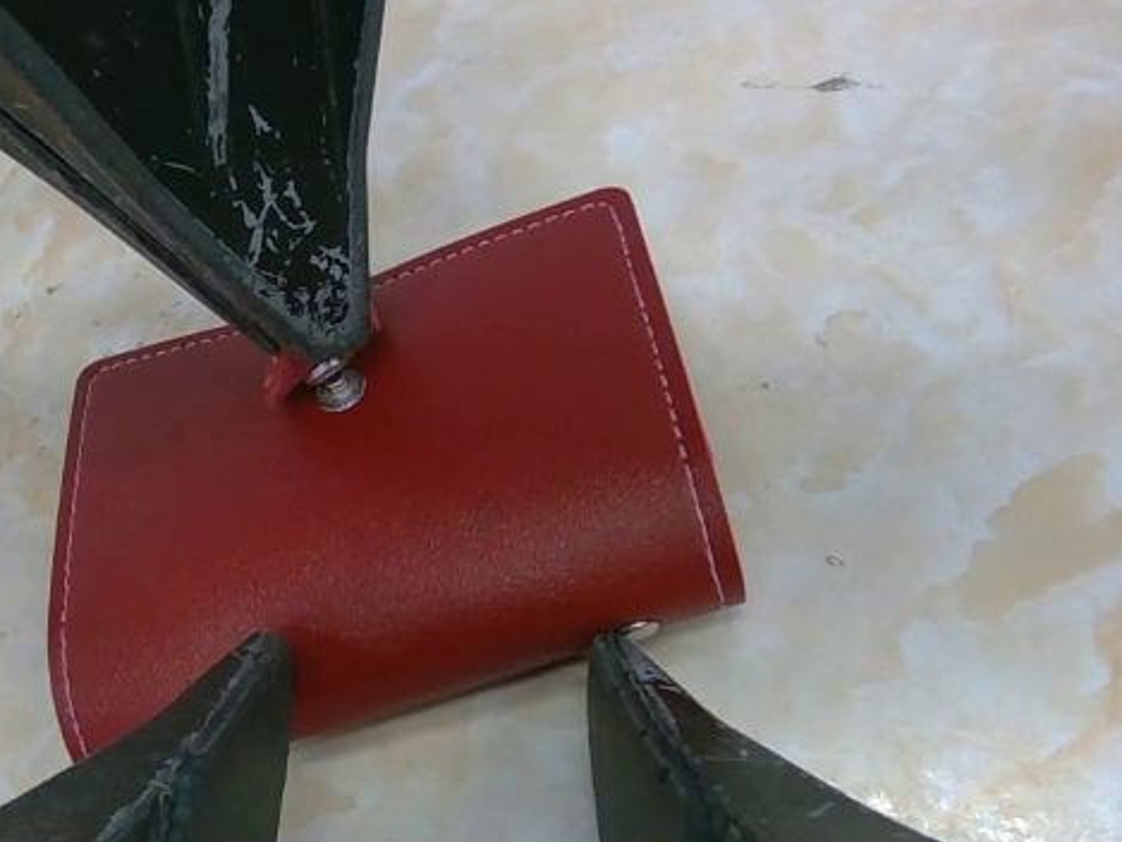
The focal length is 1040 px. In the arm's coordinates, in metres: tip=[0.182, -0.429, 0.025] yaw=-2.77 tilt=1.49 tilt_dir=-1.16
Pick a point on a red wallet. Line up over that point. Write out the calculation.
Red wallet: at (453, 527)
Going straight down, the gripper lands at: (437, 663)
Error right in the picture ≈ 0.006 m
Error up in the picture ≈ 0.015 m
Picture right, in the arm's axes = (cos(yaw), sin(yaw)) = (cos(-2.77), sin(-2.77)) = (-0.932, -0.363)
Picture up, in the arm's axes = (-sin(yaw), cos(yaw)) = (0.363, -0.932)
Move = error right × picture right + error up × picture up = 0.006 × (-0.932, -0.363) + 0.015 × (0.363, -0.932) = (0.000, -0.016) m
Goal = tip + move = (0.182, -0.429) + (0.000, -0.016) = (0.182, -0.445) m
Distance to move = √(0.000² + (-0.016)²) = 0.016 m
Lined up before moving (within 0.02 m)? 0.016 < 0.02, so yes
